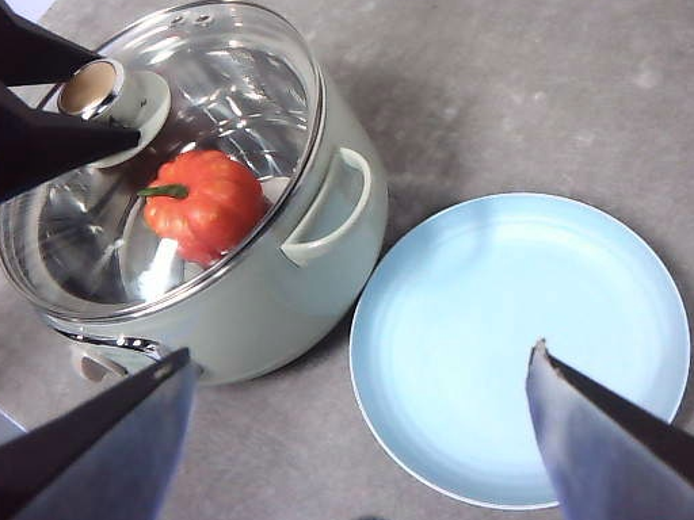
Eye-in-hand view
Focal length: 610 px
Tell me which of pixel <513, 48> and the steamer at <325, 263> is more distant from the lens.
Pixel <513, 48>
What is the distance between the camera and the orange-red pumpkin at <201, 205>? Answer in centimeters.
40 cm
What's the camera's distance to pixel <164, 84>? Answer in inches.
14 in
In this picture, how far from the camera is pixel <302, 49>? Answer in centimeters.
38 cm
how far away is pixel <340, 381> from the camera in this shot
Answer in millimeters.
423 mm
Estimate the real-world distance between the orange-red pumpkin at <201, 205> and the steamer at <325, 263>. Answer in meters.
0.10 m
